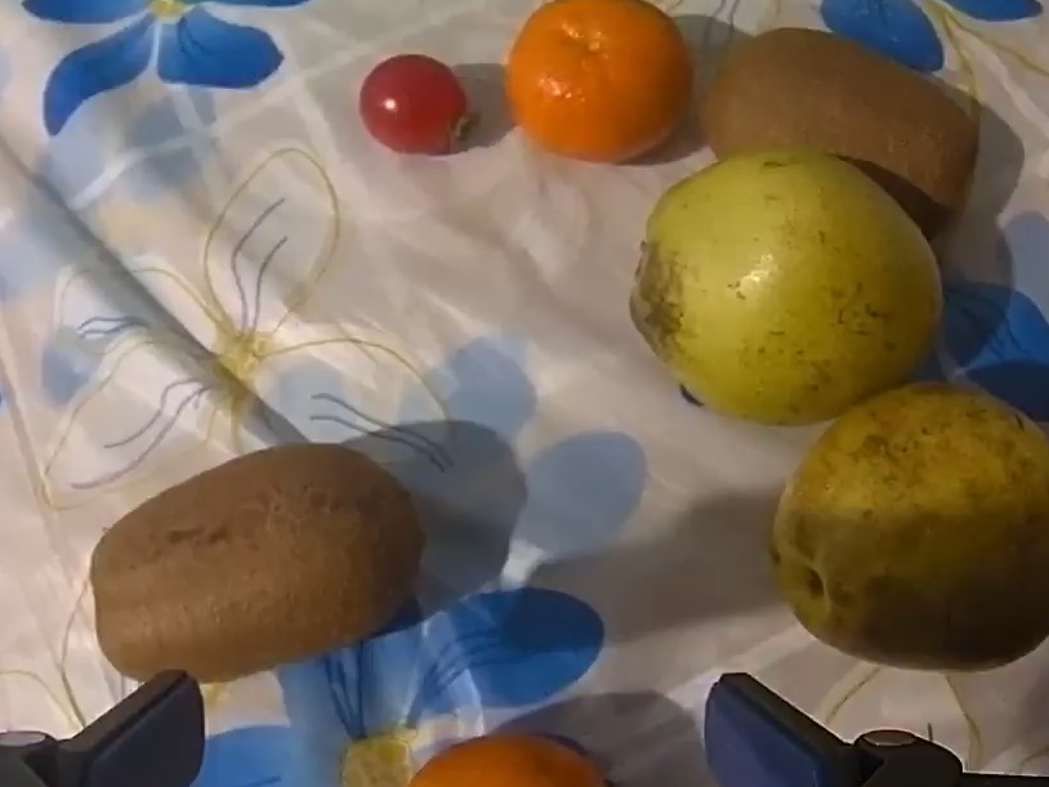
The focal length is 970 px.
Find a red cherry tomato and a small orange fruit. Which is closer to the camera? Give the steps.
Red cherry tomato: pixel (415, 107), depth ≈ 23.3 cm
Small orange fruit: pixel (601, 66), depth ≈ 21.0 cm
Compare the depths: 21.0 < 23.3
Closer to the camera: small orange fruit
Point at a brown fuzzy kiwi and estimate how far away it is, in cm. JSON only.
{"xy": [808, 89], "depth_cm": 19.8}
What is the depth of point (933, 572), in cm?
15.0
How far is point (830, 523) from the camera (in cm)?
16.2
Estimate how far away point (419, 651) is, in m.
0.21
